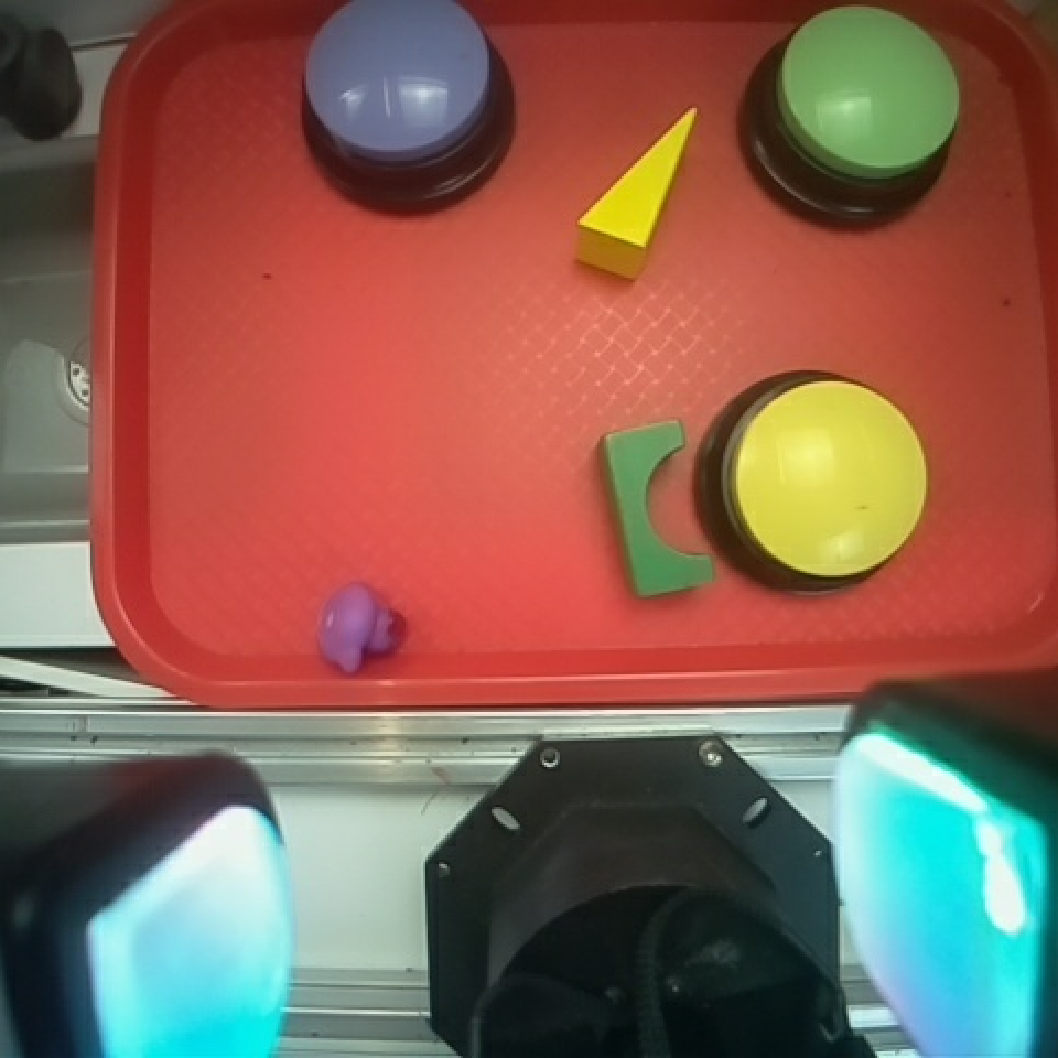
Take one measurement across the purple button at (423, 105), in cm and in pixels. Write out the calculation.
Physical span ≈ 8.0 cm
Edge pixels: (305, 105), (512, 105)
Apparent span = 512 - 305 = 207 px
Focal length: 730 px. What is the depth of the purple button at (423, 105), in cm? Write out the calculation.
Distance from the camera = focal length × physical span / apparent span = 730 × 8.0 / 207 = 28.2 cm
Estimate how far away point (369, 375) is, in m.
0.29
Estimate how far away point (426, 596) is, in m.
0.29
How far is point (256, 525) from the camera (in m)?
0.29
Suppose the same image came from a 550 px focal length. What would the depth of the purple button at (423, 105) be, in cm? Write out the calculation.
Distance from the camera = focal length × physical span / apparent span = 550 × 8.0 / 207 = 21.3 cm
